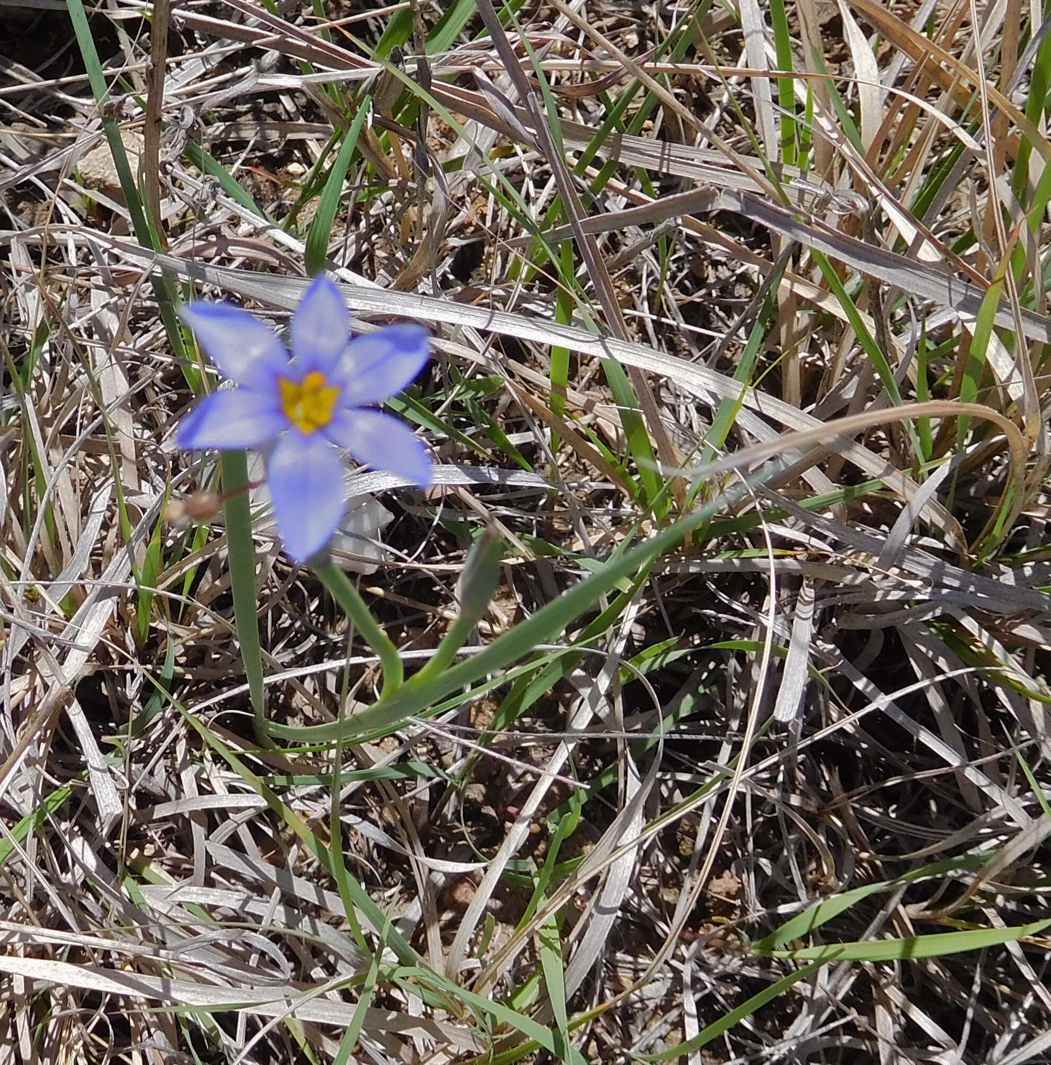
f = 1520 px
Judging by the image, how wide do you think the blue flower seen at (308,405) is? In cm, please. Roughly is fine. A grasp on the blue flower seen at (308,405) requires a jaw opening of about 2 cm.
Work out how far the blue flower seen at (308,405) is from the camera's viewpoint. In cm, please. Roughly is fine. The camera is separated from the blue flower seen at (308,405) by 13 cm.
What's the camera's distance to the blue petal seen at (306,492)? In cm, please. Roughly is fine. The estimated depth of the blue petal seen at (306,492) from the camera is 13 cm.
